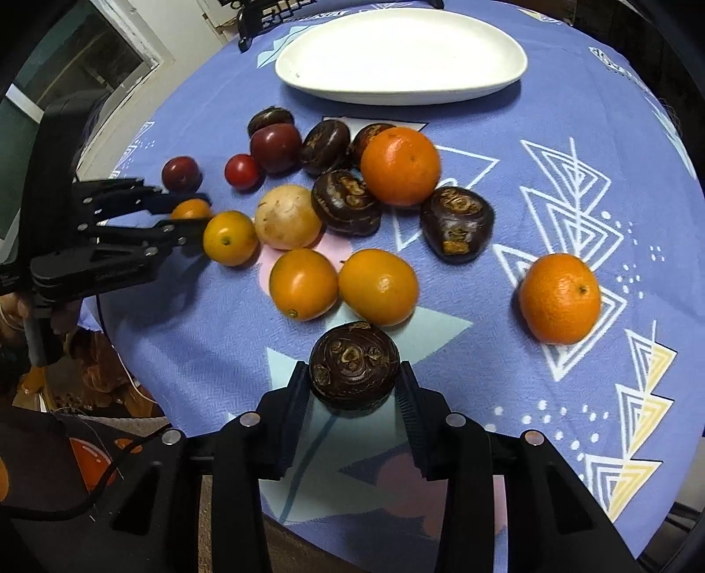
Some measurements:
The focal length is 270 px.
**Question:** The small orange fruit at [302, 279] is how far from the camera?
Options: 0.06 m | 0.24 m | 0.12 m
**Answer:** 0.12 m

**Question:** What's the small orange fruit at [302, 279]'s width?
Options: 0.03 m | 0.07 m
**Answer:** 0.03 m

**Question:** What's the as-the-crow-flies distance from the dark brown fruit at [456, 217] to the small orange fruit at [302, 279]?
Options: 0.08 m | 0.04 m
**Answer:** 0.08 m

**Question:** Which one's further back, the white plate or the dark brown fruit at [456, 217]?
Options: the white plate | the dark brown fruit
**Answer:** the white plate

